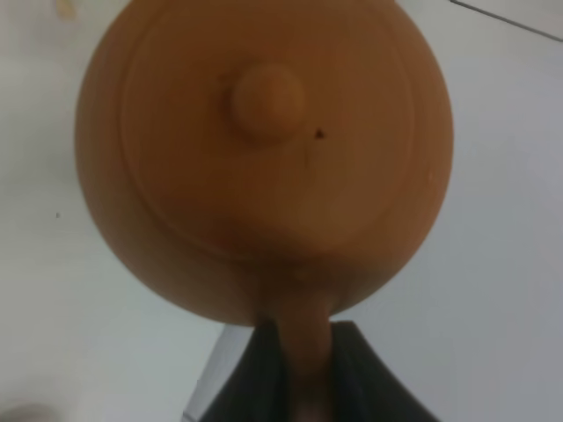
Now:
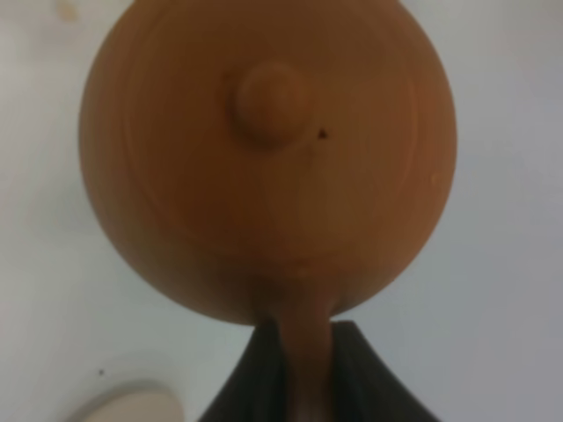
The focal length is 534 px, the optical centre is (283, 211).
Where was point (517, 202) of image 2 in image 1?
[433, 265]
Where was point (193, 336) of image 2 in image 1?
[106, 363]
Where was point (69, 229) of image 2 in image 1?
[10, 243]
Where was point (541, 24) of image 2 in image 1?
[485, 107]
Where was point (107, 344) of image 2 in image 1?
[17, 370]
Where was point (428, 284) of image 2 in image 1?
hidden
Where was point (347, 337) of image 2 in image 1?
on the gripper
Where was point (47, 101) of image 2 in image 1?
[25, 102]
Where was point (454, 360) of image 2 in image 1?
hidden
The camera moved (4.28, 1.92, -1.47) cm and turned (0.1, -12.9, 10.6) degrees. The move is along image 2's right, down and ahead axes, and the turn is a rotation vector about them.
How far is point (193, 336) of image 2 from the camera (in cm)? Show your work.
Match in image 1: (106, 363)
Lens distortion: small
Corrected for the turn = (106, 363) rotated by (-0.1, 12.9, -10.6) degrees = (261, 376)
Parallax in x = 261 - 193 = 68 px
Pixels from centre = 261 - 283 = -22 px
Depth = (focal length * move right - pixels from centre * move ahead) / parallax = (534 * 4.28 - (-22) * (-1.47)) / 68 = (2285.52 - 32.34) / 68 = 2253.18 / 68 = 33.1 cm
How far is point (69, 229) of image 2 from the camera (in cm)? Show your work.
Match in image 1: (10, 243)
Lens distortion: small
Corrected for the turn = (10, 243) rotated by (-0.1, 12.9, -10.6) degrees = (157, 276)
Parallax in x = 157 - 69 = 88 px
Pixels from centre = 157 - 283 = -126 px
Depth = (focal length * move right - pixels from centre * move ahead) / parallax = (534 * 4.28 - (-126) * (-1.47)) / 88 = (2285.52 - 185.22) / 88 = 2100.3 / 88 = 23.9 cm
